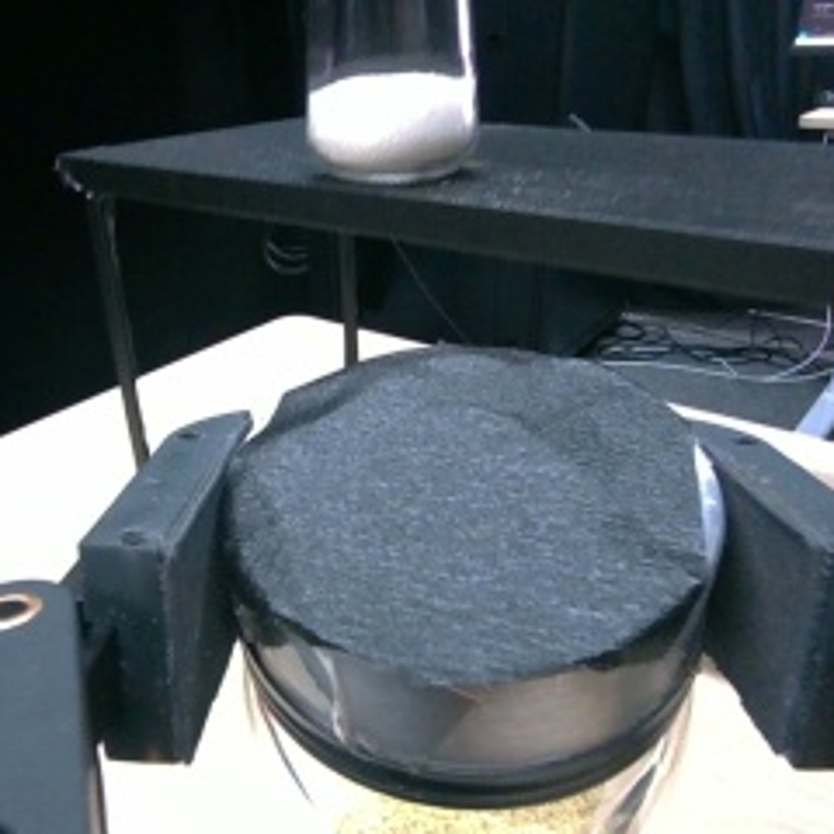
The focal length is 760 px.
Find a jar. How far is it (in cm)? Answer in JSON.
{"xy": [390, 53], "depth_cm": 25.4}
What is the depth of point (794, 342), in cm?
222.1
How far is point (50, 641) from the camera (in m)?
0.061
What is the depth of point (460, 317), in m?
1.912
